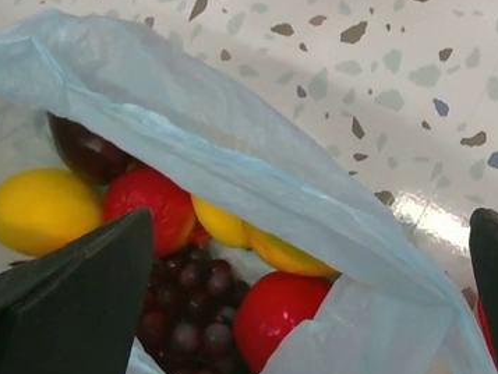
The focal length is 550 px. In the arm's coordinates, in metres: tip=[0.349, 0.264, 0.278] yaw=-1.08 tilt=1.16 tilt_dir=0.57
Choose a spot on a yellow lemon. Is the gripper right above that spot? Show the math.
Yellow lemon: pixel (42, 210)
Where the gripper would land: (352, 258)
Gap right in the picture ≈ -0.224 m
Gap up in the picture ≈ 0.044 m
Picture right, in the arm's axes = (cos(yaw), sin(yaw)) = (cos(-1.08), sin(-1.08)) = (0.471, -0.882)
Picture up, in the arm's axes = (-sin(yaw), cos(yaw)) = (0.882, 0.471)
Move = gap right · picture right + gap up · picture up = -0.224 · (0.471, -0.882) + 0.044 · (0.882, 0.471) = (-0.067, 0.218) m
Goal = tip + move = (0.349, 0.264) + (-0.067, 0.218) = (0.282, 0.482) m
Length of the move = √((-0.067)² + 0.218²) = 0.228 m
Lined up (within 0.02 m)? 0.228 ≥ 0.02, so no
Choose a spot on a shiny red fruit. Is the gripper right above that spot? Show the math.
Shiny red fruit: pixel (283, 300)
Where the gripper would land: (352, 258)
Gap right in the picture ≈ -0.052 m
Gap up in the picture ≈ -0.017 m
Picture right, in the arm's axes = (cos(yaw), sin(yaw)) = (cos(-1.08), sin(-1.08)) = (0.471, -0.882)
Picture up, in the arm's axes = (-sin(yaw), cos(yaw)) = (0.882, 0.471)
Move = gap right · picture right + gap up · picture up = -0.052 · (0.471, -0.882) + (-0.017) · (0.882, 0.471) = (-0.039, 0.038) m
Goal = tip + move = (0.349, 0.264) + (-0.039, 0.038) = (0.310, 0.302) m
Length of the move = √((-0.039)² + 0.038²) = 0.054 m
Lined up (within 0.02 m)? 0.054 ≥ 0.02, so no
